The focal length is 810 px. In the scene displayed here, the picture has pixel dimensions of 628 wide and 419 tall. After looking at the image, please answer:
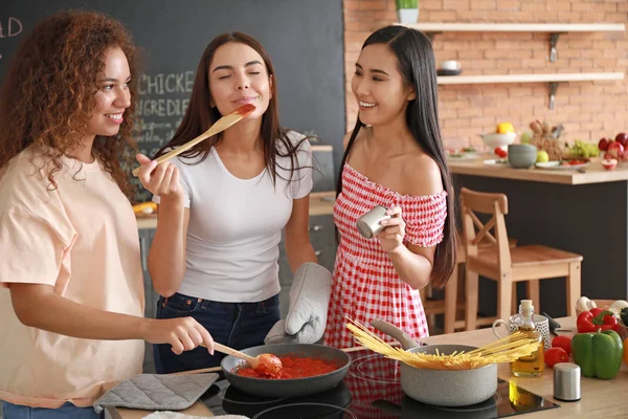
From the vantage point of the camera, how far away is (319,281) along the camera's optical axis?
210 centimetres

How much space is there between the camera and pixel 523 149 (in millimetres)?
4312

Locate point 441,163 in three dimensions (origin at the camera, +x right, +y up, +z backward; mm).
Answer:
(326, 117, -2090)

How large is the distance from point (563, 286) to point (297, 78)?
212 centimetres

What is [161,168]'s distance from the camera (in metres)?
1.73

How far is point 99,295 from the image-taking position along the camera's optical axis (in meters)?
1.72

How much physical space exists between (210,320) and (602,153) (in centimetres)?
338

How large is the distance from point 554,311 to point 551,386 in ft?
10.1

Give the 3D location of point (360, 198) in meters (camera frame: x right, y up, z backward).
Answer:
(0.12, 0.03, -2.16)

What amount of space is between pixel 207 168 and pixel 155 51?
2993 millimetres

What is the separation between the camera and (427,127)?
2115 mm

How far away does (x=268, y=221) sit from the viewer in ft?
7.12

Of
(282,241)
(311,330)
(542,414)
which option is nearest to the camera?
(542,414)

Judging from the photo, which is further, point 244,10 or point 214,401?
point 244,10

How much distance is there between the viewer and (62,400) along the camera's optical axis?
1706 mm

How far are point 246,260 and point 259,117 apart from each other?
0.39m

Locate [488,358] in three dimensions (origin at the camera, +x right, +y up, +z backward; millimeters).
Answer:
(327, -280, -1527)

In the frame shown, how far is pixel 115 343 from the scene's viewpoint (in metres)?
1.78

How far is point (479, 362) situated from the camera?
4.97 ft

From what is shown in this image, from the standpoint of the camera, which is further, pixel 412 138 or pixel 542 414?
pixel 412 138

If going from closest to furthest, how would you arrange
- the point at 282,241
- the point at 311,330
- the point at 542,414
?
the point at 542,414, the point at 311,330, the point at 282,241

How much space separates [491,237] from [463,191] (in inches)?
12.0

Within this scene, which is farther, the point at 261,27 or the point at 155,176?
the point at 261,27
